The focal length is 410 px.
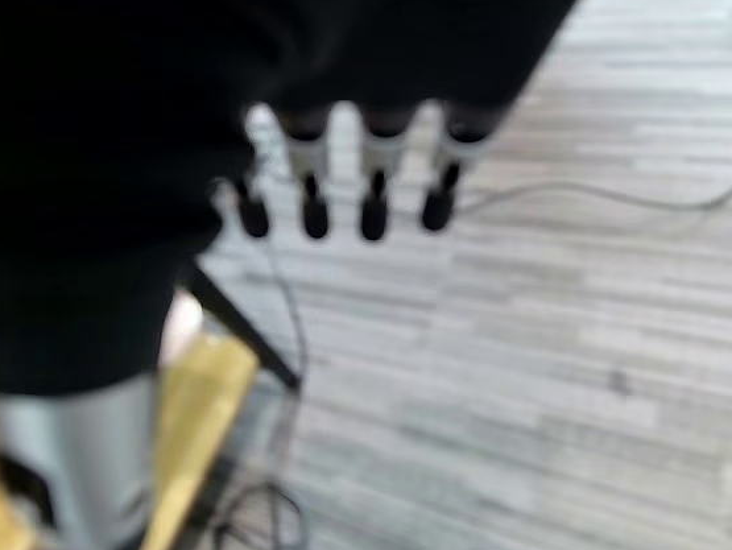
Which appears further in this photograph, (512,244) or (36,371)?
(512,244)

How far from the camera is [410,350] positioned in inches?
27.02

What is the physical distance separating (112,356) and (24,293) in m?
0.015

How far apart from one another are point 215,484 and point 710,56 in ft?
4.328

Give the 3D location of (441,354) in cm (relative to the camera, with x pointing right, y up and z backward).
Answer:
(12.3, -13.0, -67.3)

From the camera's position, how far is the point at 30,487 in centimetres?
6.8

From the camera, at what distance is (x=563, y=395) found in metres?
0.600

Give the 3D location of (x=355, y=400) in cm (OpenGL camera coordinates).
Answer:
(-1.7, -20.2, -65.4)

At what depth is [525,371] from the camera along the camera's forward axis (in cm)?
63.1

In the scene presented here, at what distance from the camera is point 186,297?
0.399 m

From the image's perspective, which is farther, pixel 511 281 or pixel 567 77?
pixel 567 77

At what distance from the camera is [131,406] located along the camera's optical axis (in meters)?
0.070

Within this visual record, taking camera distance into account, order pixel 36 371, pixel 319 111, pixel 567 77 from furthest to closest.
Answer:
1. pixel 567 77
2. pixel 319 111
3. pixel 36 371

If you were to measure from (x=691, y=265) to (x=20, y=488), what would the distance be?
84.5cm

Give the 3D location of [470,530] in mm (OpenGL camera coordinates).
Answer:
(135, -332, -519)

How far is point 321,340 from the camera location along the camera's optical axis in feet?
2.393

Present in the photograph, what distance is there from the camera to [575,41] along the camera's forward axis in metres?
1.096

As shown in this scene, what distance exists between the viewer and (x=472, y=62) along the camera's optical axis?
8.3 centimetres

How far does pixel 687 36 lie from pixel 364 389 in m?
1.109

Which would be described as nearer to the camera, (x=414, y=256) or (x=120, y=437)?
(x=120, y=437)

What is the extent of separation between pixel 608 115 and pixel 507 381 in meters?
0.642

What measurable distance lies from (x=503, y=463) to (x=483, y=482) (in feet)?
0.123

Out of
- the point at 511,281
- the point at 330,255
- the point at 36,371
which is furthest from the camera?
the point at 330,255
